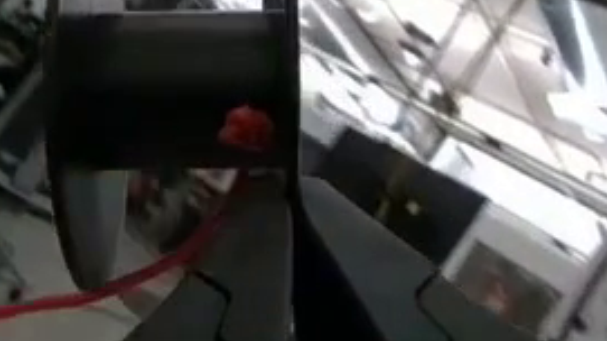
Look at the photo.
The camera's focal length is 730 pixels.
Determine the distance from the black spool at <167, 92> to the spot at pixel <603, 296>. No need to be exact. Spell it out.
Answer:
four hundred thirty-four centimetres
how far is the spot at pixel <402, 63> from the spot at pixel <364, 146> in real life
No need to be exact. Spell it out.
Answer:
two hundred forty-five centimetres
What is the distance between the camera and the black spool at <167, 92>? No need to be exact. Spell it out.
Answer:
twelve centimetres
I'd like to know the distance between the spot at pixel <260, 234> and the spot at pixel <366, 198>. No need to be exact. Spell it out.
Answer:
two hundred fifty-nine centimetres
